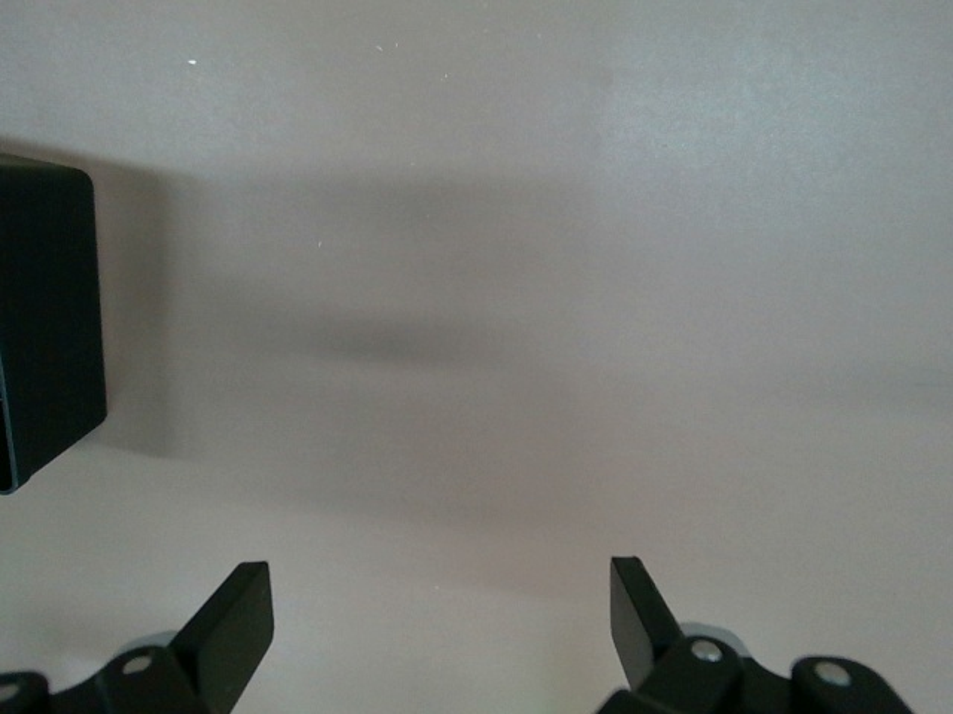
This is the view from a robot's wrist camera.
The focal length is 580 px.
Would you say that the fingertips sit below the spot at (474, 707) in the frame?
No.
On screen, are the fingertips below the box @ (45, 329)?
Yes.
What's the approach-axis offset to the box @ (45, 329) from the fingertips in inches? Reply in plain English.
The axial distance from the jaws to the box @ (45, 329) is 10.4 in.
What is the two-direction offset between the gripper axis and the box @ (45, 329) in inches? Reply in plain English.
Aligning the claw with the box @ (45, 329) in the gripper frame takes 12.0 in to the left and 2.0 in up.
